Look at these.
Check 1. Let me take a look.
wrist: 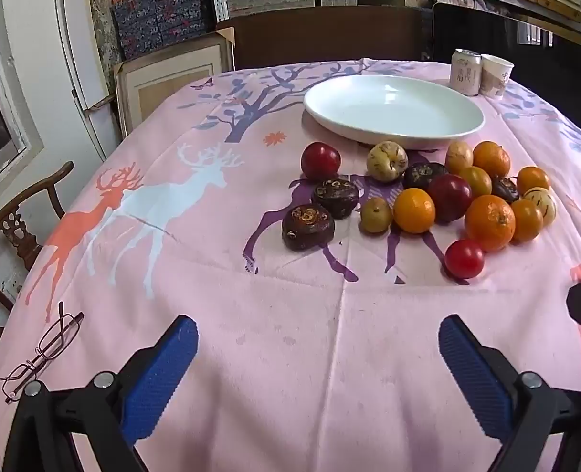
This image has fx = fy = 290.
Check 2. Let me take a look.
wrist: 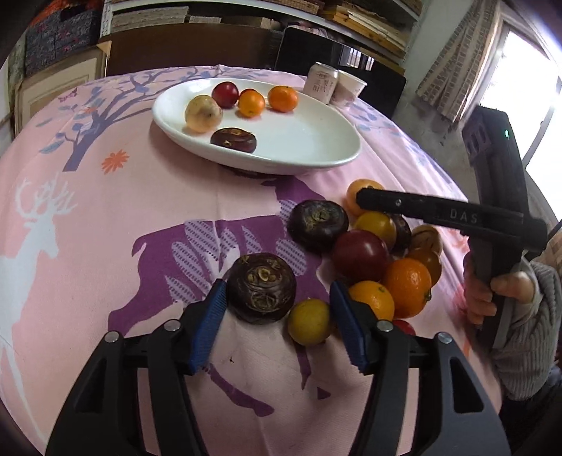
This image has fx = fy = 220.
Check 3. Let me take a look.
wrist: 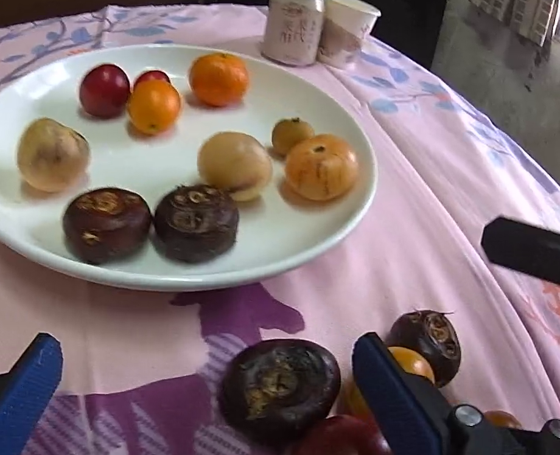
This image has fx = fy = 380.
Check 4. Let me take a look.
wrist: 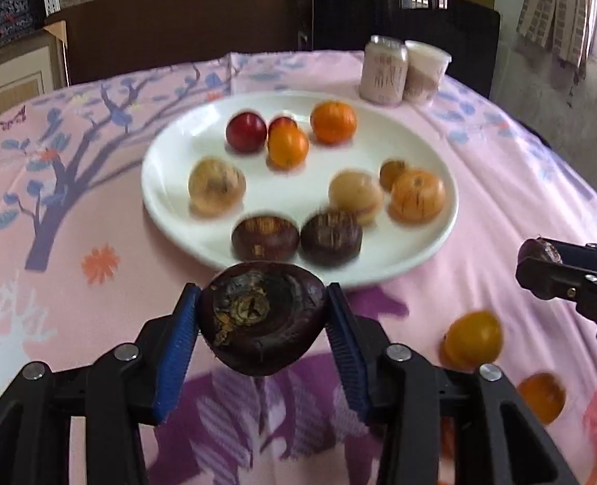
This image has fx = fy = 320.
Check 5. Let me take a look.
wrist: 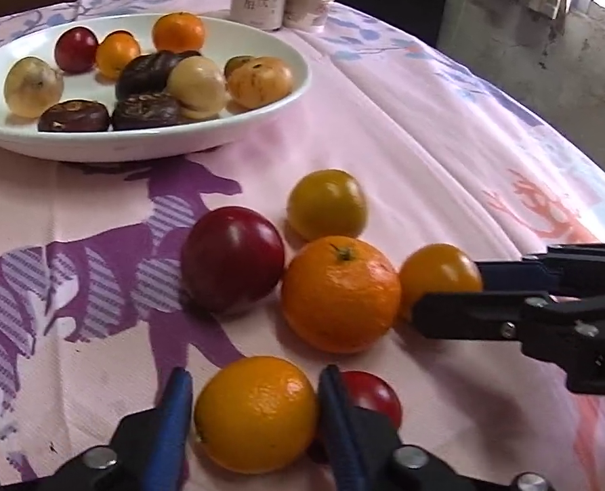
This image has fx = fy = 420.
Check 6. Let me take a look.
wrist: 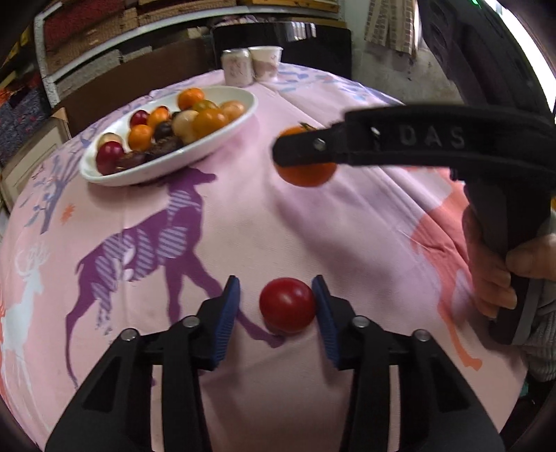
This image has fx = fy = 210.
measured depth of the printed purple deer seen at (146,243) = 15 centimetres
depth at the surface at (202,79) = 46 centimetres
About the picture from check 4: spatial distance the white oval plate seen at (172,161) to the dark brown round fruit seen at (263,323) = 20 centimetres
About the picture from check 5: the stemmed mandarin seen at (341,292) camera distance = 14 centimetres
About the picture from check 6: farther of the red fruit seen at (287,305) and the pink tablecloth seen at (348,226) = the pink tablecloth
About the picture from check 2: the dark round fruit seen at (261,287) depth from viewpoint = 11 centimetres
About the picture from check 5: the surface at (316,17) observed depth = 47 centimetres
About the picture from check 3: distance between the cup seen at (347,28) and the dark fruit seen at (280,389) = 40 centimetres
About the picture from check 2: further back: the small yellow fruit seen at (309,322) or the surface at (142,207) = the surface at (142,207)
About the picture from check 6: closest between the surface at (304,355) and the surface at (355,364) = the surface at (355,364)
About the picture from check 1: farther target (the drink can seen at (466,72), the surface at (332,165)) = the drink can seen at (466,72)
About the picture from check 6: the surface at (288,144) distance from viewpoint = 11 centimetres
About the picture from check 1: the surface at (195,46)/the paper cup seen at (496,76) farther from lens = the surface at (195,46)
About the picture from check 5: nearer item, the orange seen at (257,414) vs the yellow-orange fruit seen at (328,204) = the orange
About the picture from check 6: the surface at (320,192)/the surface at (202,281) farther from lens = the surface at (320,192)
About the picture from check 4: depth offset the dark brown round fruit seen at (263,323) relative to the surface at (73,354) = -5 centimetres
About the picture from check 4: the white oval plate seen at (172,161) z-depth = 25 centimetres
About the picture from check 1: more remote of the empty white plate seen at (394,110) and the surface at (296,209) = the empty white plate seen at (394,110)
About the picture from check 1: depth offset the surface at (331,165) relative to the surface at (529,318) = 12 centimetres
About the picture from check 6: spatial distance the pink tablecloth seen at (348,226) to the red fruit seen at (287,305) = 8 centimetres
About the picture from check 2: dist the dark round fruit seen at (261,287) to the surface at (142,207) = 11 centimetres
